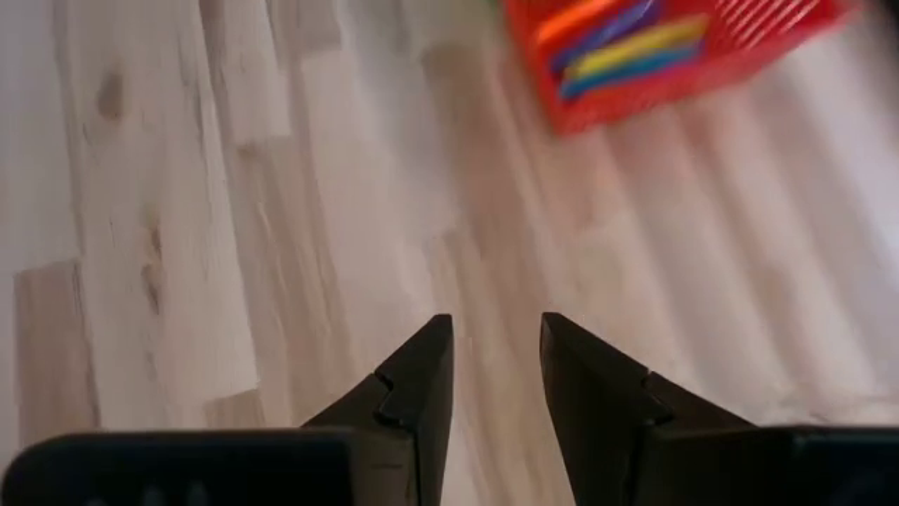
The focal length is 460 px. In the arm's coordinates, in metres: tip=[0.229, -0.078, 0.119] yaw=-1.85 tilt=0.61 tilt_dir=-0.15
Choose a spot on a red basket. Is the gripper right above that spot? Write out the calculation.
Red basket: at (756, 27)
Spot straight below the gripper: (501, 353)
Offset right in the image ≈ 0.149 m
Offset up in the image ≈ 0.183 m
Image right, in the arm's axes = (cos(yaw), sin(yaw)) = (cos(-1.85), sin(-1.85)) = (-0.276, -0.961)
Image up, in the arm's axes = (-sin(yaw), cos(yaw)) = (0.961, -0.276)
Move = offset right × image right + offset up × image up = 0.149 × (-0.276, -0.961) + 0.183 × (0.961, -0.276) = (0.135, -0.194) m
Goal = tip + move = (0.229, -0.078) + (0.135, -0.194) = (0.364, -0.272) m
Distance to move = √(0.135² + (-0.194)²) = 0.236 m
Lined up (within 0.02 m)? 0.236 ≥ 0.02, so no
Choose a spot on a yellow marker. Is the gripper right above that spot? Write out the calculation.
Yellow marker: at (681, 33)
Spot straight below the gripper: (501, 353)
Offset right in the image ≈ 0.109 m
Offset up in the image ≈ 0.184 m
Image right, in the arm's axes = (cos(yaw), sin(yaw)) = (cos(-1.85), sin(-1.85)) = (-0.276, -0.961)
Image up, in the arm's axes = (-sin(yaw), cos(yaw)) = (0.961, -0.276)
Move = offset right × image right + offset up × image up = 0.109 × (-0.276, -0.961) + 0.184 × (0.961, -0.276) = (0.147, -0.156) m
Goal = tip + move = (0.229, -0.078) + (0.147, -0.156) = (0.376, -0.234) m
Distance to move = √(0.147² + (-0.156)²) = 0.214 m
Lined up (within 0.02 m)? 0.214 ≥ 0.02, so no
